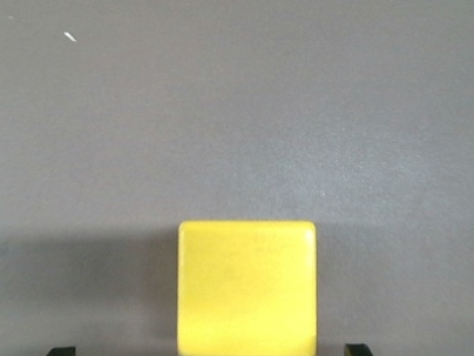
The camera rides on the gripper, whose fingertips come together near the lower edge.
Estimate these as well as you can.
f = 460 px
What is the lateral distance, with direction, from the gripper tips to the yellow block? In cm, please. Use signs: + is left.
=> -1.3
